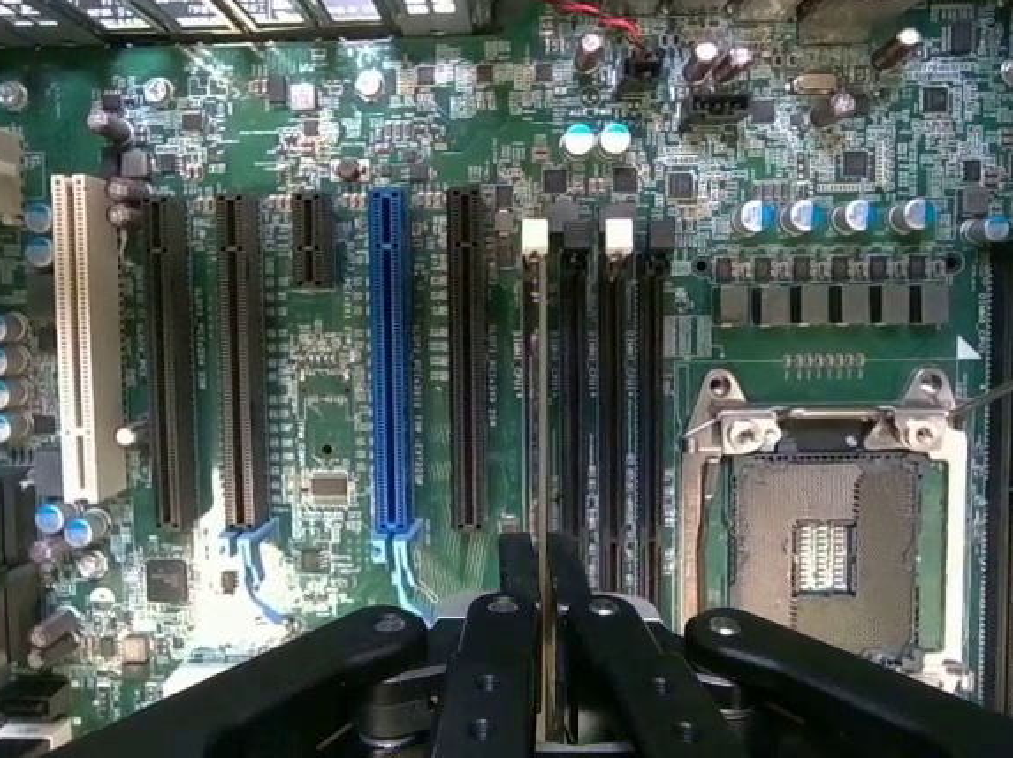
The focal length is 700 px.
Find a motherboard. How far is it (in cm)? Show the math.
Location: (377, 306)
Edges: (32, 381), (988, 343)
Apparent size = √((988 − 32)² + (381 − 343)²) = 957 px
Physical size ≈ 26.3 cm
Depth = focal length × physical size ÷ apparent size = 700 × 26.3 ÷ 957 = 19.2 cm
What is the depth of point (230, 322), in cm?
18.3
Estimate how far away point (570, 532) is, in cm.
18.9
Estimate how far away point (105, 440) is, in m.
0.185
